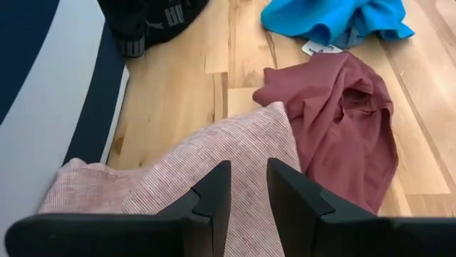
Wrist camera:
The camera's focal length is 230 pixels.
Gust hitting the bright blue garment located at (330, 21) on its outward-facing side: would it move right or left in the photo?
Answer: left
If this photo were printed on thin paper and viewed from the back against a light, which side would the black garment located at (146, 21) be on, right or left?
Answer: right
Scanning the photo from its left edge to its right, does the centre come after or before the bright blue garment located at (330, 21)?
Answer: before
